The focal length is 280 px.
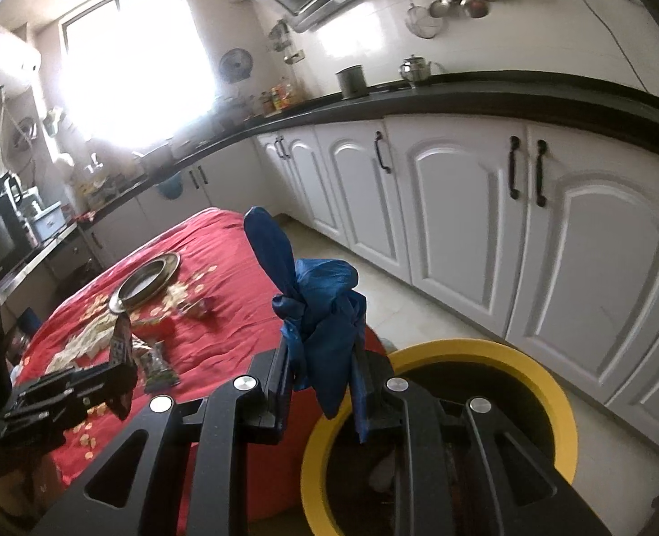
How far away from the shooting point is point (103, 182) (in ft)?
4.619

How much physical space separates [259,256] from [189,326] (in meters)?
0.310

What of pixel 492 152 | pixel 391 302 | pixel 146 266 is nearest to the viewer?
pixel 492 152

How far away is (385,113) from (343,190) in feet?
1.457

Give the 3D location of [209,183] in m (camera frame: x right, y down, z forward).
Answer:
(-0.744, -0.523, 1.552)

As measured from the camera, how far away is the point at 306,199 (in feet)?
4.613

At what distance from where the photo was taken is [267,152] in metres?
1.502

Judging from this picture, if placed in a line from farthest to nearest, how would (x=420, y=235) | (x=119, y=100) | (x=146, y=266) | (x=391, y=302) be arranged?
(x=119, y=100), (x=391, y=302), (x=420, y=235), (x=146, y=266)

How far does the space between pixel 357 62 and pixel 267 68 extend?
105.4cm

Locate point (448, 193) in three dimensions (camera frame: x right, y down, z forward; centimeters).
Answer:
(28.8, -17.7, 60.7)

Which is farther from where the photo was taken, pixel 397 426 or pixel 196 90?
pixel 196 90

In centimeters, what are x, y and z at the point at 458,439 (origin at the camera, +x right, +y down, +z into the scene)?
(3.8, 5.1, 6.4)

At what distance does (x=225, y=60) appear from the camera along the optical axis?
64.50 inches

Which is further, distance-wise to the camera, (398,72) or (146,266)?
(398,72)

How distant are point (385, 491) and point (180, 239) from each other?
26.75 inches

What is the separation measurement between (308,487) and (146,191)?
68.04 inches

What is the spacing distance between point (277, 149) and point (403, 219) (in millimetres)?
852

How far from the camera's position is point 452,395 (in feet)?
0.955

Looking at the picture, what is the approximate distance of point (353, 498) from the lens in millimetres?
261

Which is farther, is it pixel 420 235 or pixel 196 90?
pixel 196 90

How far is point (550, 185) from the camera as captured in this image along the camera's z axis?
35.8 centimetres

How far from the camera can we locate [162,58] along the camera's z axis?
1393 mm

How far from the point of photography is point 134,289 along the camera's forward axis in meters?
0.502
